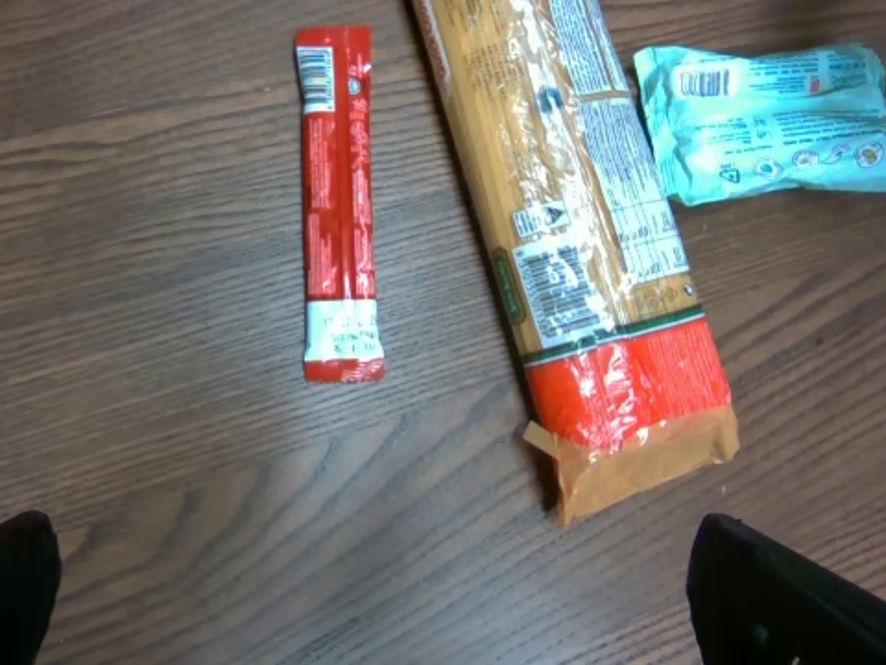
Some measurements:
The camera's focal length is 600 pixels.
How far do the fingertips need to slide left or right to match up with the red packet at (346, 353)?
0.8 cm left
How far do the fingertips need to slide left or right to match up with the green packet at (766, 122)?
18.3 cm right
Vertical offset of the green packet at (766, 122) w.r.t. gripper axis, end-effector frame.
4.0 cm up
Given the gripper's current pointing direction, how far ahead of the fingertips is the red packet at (346, 353)?
15.0 cm
How far does the hand have to reach forward to get level with the green packet at (766, 122)?
21.5 cm
